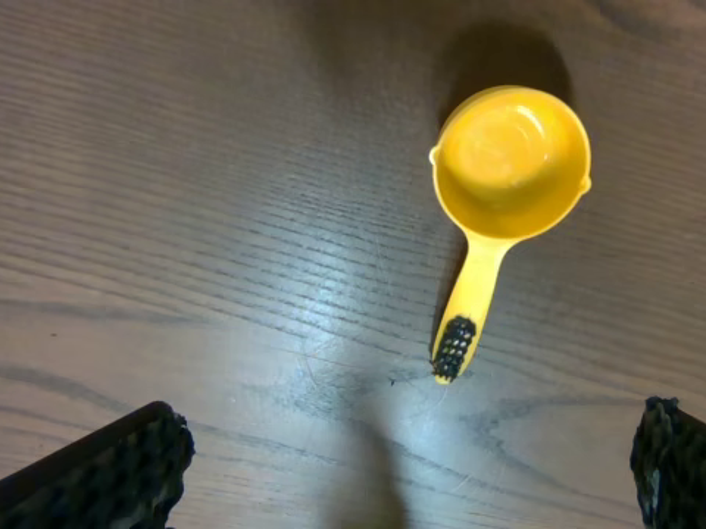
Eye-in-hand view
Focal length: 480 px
**Seen from the camera, would moving rightward make the gripper's sideways miss of the bright yellow scoop located at column 511, row 153 worse?
A) no
B) yes**
A

**If this photo were rotated 180 degrees, which side would the bright yellow scoop located at column 511, row 153 be on, left or right?
A) left
B) right**
A

